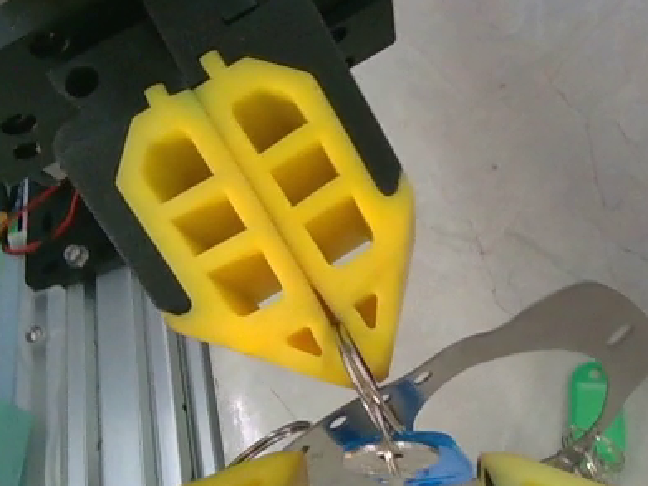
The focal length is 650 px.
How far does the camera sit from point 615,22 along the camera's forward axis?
0.382 m

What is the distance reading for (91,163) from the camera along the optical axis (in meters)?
0.113

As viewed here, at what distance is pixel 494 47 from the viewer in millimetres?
399

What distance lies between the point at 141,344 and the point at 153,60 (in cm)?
26.6

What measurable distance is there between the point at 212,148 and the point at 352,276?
32 millimetres

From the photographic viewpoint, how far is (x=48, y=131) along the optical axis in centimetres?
13.8

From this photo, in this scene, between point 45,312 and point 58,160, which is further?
point 45,312

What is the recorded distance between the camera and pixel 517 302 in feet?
1.016

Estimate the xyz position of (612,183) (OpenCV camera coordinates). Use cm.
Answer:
(15.1, -3.1, 32.7)

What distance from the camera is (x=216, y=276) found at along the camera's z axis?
0.380 feet

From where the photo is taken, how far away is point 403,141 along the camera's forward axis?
0.381m

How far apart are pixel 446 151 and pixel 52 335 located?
245mm

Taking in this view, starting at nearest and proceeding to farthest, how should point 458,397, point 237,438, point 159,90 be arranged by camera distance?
point 159,90 < point 458,397 < point 237,438

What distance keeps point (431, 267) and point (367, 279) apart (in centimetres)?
22.2

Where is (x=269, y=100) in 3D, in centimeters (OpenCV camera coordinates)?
(-0.9, -2.5, 11.4)

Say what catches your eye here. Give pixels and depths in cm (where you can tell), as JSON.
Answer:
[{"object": "flat metal tag", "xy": [564, 335]}, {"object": "green key", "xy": [589, 413], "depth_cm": 27.2}]

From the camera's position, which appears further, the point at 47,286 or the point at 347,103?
the point at 47,286

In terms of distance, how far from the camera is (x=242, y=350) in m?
0.117
